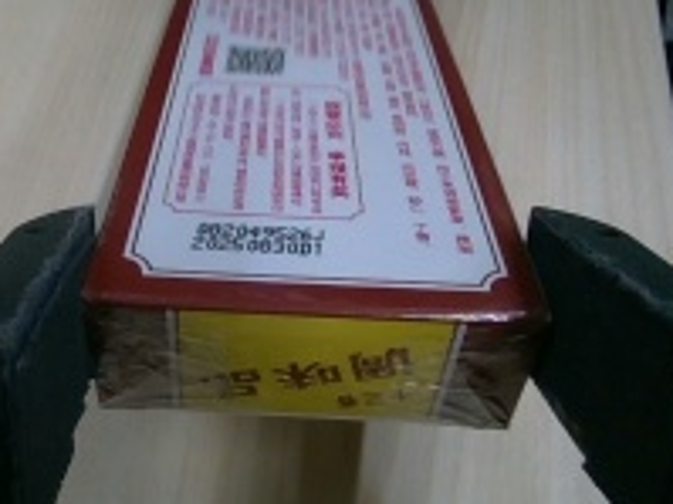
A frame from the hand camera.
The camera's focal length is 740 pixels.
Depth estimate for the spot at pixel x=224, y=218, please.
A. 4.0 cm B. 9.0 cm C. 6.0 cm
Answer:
B
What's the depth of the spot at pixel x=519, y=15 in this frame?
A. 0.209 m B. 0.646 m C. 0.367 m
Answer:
A
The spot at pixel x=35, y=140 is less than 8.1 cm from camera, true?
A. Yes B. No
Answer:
B
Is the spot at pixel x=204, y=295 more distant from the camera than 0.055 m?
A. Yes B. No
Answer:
A
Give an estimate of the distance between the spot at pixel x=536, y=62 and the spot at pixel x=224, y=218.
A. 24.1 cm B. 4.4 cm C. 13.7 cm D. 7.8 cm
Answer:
C
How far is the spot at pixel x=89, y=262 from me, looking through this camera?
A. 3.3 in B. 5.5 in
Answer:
A
